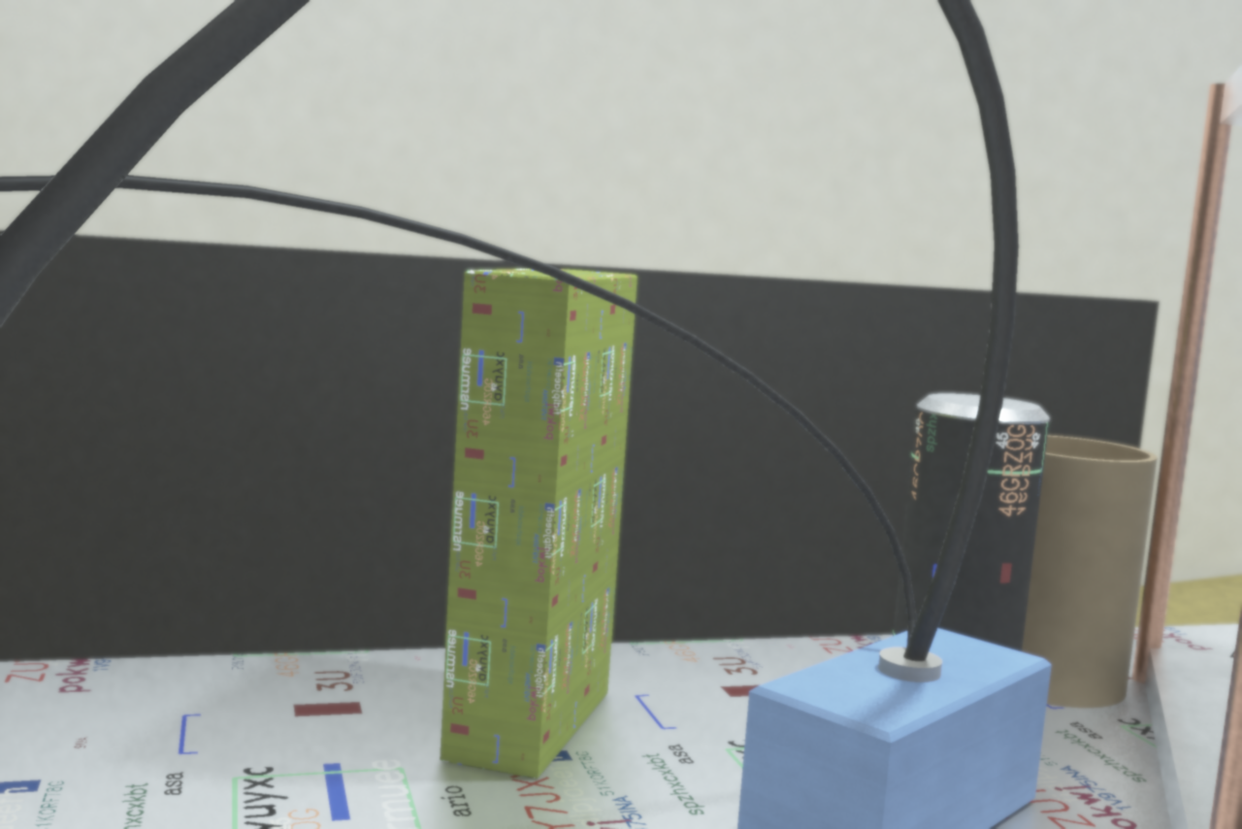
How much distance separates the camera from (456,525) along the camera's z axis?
17.40 inches

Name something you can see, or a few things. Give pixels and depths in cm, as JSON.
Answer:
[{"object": "box", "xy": [534, 514], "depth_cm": 43.4}]

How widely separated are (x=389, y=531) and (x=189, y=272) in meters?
0.229

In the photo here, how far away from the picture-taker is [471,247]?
1.077 feet

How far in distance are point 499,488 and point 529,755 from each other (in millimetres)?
96

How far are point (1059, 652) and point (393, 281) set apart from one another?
530 millimetres

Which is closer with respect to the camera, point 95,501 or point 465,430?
point 465,430

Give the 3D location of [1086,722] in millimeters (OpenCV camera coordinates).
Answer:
(198, 131, 539)

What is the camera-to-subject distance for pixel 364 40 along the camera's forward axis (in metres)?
2.660

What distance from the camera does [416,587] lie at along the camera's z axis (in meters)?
0.934

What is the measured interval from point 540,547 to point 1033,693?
0.587 ft

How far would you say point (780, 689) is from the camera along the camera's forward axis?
39.8 cm

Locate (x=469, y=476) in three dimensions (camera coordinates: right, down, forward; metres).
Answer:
(-0.053, 0.021, 0.439)

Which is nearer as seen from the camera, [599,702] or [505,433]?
[505,433]

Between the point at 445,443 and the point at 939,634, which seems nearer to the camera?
the point at 939,634

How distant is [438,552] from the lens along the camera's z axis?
935 millimetres

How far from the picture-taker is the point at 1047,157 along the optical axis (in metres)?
3.695

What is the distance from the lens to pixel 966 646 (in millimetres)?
455
